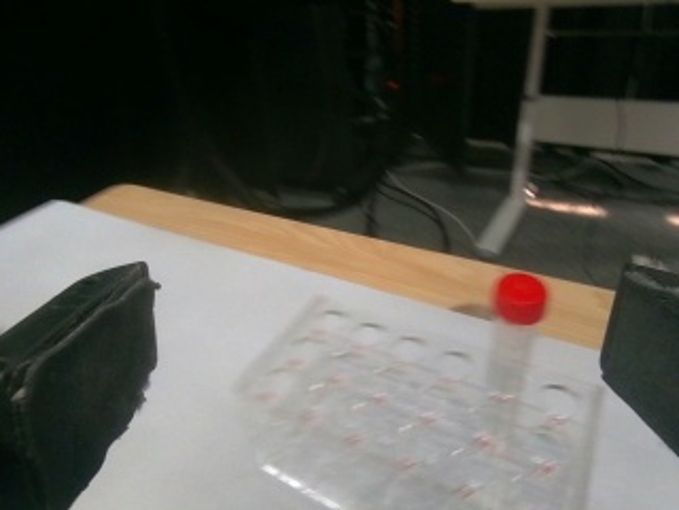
Q1. For this image, determine the depth of the single tube seen at (x=514, y=341). Answer in centimeters. No need to be exact.
A1. 19

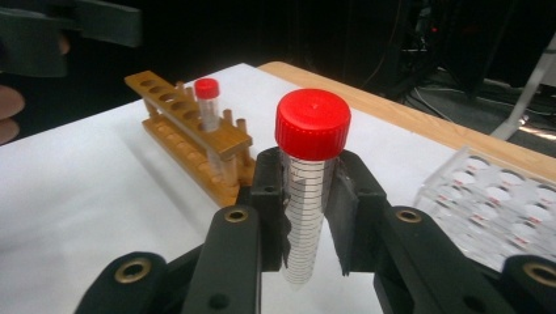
Q2. For this image, determine the depth of the red-capped tube seen at (x=308, y=190). Answer in centimeters. No need to be exact.
A2. 8

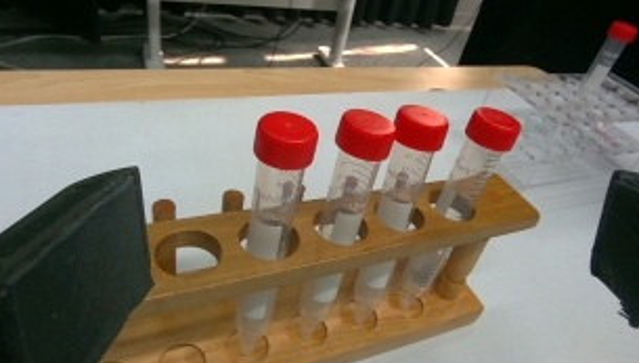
Q3. For this image, determine the depth of point (x=260, y=93). Answer in centimeters. No need to be exact.
A3. 48

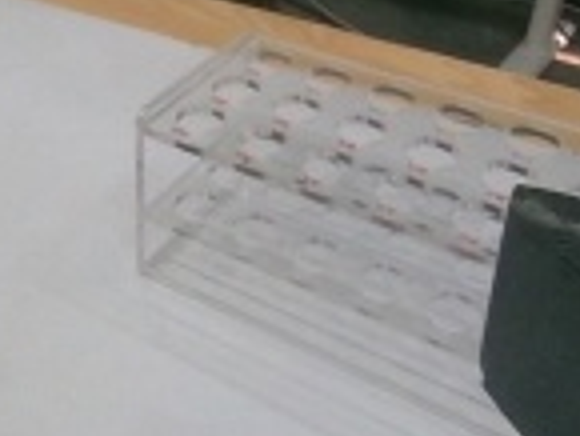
Q4. For this image, determine the depth of point (x=318, y=86). Answer in centimeters. No need to be exact.
A4. 33

